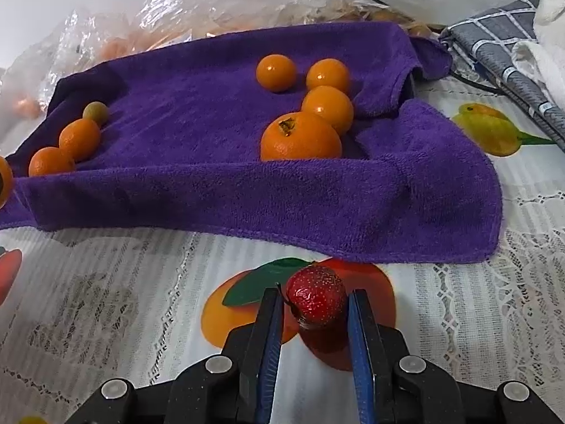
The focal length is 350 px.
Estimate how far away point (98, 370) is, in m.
0.126
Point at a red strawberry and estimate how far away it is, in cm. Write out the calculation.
Position in the image: (315, 296)
Edge pixels: (301, 268), (332, 323)
Span in the image = sqrt((332 - 301)^2 + (323 - 268)^2) = 63 px
Real span ≈ 2.2 cm
Distance = focal length * real span / span in the image = 350 * 2.2 / 63 = 12.2 cm
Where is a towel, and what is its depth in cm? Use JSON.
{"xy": [412, 191], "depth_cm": 13.7}
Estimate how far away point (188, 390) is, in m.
0.065
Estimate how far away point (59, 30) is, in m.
0.323
